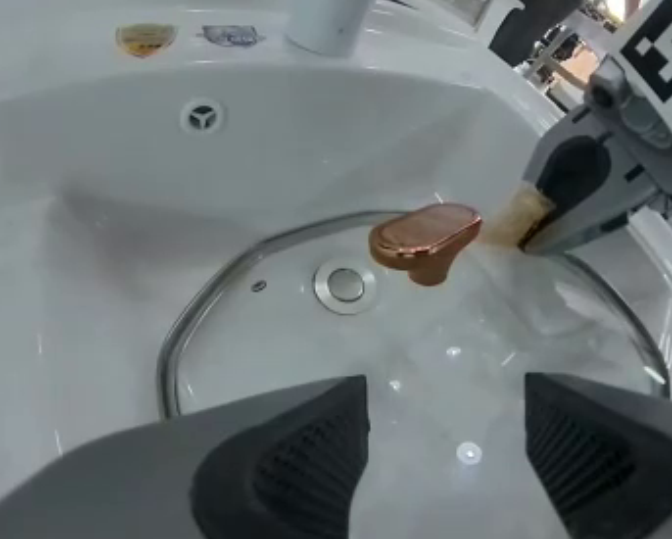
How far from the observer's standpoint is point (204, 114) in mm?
178

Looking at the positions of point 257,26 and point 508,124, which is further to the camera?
point 508,124

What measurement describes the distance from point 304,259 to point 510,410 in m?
0.257

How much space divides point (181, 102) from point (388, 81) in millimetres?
157

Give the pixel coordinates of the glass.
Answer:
(398, 371)

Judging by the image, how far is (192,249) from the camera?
250 millimetres

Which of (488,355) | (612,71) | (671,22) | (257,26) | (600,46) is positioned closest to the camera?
(671,22)

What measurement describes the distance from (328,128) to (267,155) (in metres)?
0.053

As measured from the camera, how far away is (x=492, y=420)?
0.812 feet

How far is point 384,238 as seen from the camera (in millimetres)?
139

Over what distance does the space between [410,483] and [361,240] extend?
0.238 metres

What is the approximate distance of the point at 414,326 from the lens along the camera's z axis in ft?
0.958

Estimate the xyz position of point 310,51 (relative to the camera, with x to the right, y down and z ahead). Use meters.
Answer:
(-0.028, -0.152, 0.184)

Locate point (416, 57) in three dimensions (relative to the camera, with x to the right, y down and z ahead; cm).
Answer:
(6.5, -20.4, 23.3)

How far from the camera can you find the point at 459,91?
0.246m

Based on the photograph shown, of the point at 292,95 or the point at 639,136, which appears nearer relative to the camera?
the point at 639,136

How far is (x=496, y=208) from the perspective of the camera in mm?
301

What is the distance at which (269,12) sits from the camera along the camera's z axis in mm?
194
